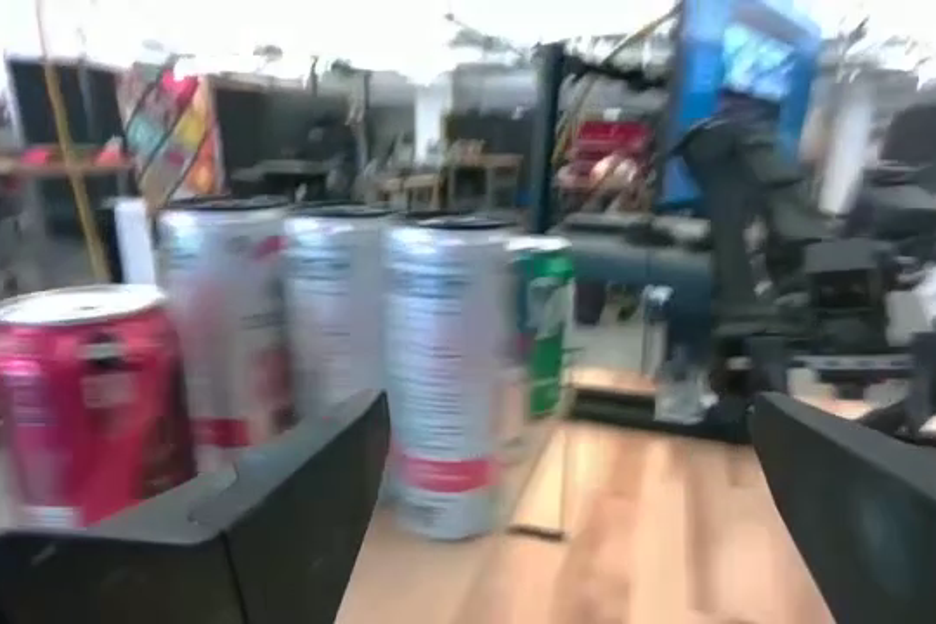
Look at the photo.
breadth of the white canned beverage seen at (449,300): 5.5 centimeters
the white canned beverage seen at (449,300) span: 15.3 centimeters
the can seen at (333,233) distance from the white canned beverage seen at (449,300): 6.4 centimeters
